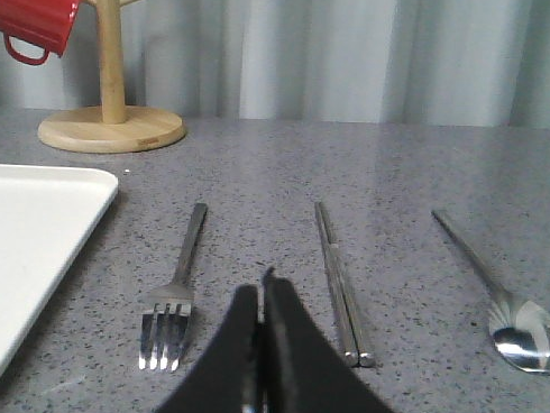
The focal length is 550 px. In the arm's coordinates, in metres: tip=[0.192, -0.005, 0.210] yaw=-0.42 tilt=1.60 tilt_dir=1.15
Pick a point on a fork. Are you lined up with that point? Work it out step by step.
Fork: at (164, 320)
Where the gripper would land, going straight down: below the picture
Error right in the picture ~ -0.049 m
Error up in the picture ~ 0.140 m
Picture right, in the arm's axes = (cos(yaw), sin(yaw)) = (cos(-0.42), sin(-0.42)) = (0.913, -0.408)
Picture up, in the arm's axes = (-sin(yaw), cos(yaw)) = (0.408, 0.913)
Move = error right * picture right + error up * picture up = -0.049 * (0.913, -0.408) + 0.140 * (0.408, 0.913) = (0.012, 0.148) m
Goal = tip + move = (0.192, -0.005) + (0.012, 0.148) = (0.204, 0.143) m
Length of the move = sqrt(0.012**2 + 0.148**2) = 0.148 m
Lined up (within 0.02 m)? 0.148 >= 0.02, so no
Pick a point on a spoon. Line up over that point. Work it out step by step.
Spoon: at (525, 336)
Where the gripper would land, going straight down: below the picture
Error right in the picture ~ 0.134 m
Error up in the picture ~ 0.141 m
Picture right, in the arm's axes = (cos(yaw), sin(yaw)) = (cos(-0.42), sin(-0.42)) = (0.913, -0.408)
Picture up, in the arm's axes = (-sin(yaw), cos(yaw)) = (0.408, 0.913)
Move = error right * picture right + error up * picture up = 0.134 * (0.913, -0.408) + 0.141 * (0.408, 0.913) = (0.180, 0.074) m
Goal = tip + move = (0.192, -0.005) + (0.180, 0.074) = (0.372, 0.069) m
Length of the move = sqrt(0.180**2 + 0.074**2) = 0.195 m
Already lined up (within 0.02 m)? 0.195 >= 0.02, so no
